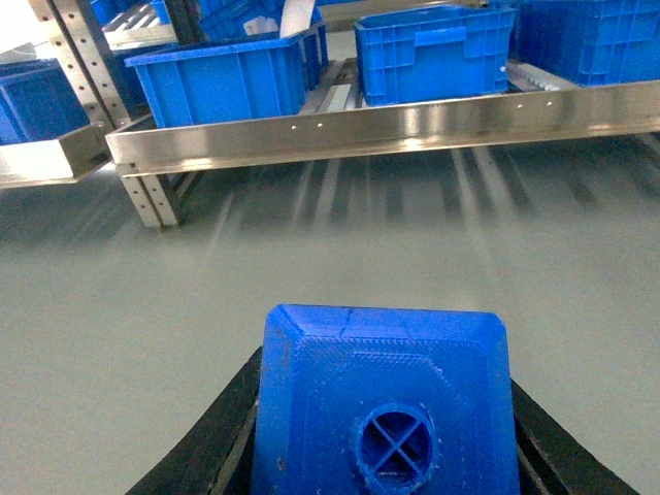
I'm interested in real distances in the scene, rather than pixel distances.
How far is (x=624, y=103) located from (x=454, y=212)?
0.47 metres

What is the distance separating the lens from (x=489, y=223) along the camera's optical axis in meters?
1.12

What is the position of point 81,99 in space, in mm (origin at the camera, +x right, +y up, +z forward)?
(-639, 394, 1025)

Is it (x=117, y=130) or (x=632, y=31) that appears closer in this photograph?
(x=632, y=31)

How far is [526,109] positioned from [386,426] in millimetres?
916

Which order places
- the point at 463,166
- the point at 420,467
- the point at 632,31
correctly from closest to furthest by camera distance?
the point at 420,467 < the point at 632,31 < the point at 463,166

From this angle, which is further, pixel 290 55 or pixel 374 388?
pixel 290 55

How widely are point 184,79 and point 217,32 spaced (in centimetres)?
53.2

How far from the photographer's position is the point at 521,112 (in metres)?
0.84

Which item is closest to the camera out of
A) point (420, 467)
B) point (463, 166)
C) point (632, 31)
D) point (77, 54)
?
point (420, 467)

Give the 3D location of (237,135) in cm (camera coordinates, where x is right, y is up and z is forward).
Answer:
(-22.7, 27.2, 92.3)

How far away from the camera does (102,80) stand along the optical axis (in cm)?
99.9

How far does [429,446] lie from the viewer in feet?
0.21

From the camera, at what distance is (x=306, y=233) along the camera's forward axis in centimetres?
118.9

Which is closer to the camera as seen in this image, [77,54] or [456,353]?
[456,353]

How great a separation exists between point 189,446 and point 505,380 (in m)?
0.05

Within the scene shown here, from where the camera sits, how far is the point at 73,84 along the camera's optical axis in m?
1.00

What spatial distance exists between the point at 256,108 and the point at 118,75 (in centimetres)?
40.3

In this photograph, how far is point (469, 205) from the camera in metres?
1.19

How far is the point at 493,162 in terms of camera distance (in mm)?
1369

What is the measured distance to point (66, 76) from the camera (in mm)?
1087

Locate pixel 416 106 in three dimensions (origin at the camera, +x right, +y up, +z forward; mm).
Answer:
(157, 310, 850)

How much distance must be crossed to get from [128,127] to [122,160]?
92 mm
